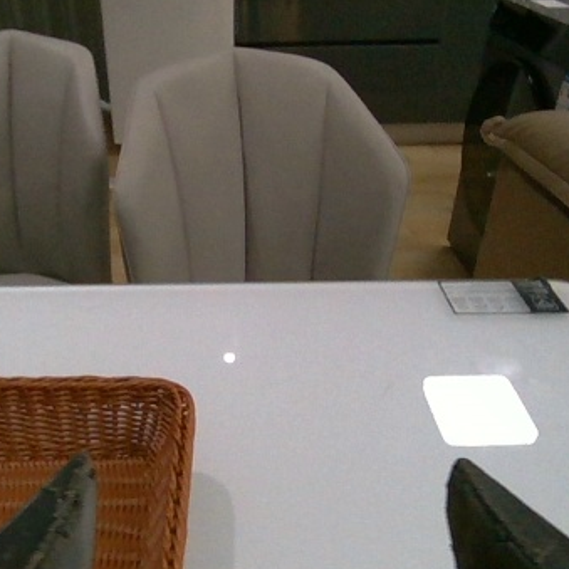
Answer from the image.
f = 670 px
Seen from the wrist camera, the brown basket at pixel (x=135, y=472) is offset from the fingertips by 7 cm left.
Measured along the approach axis, the fingertips are short of the brown basket at pixel (x=135, y=472) by 31 cm.
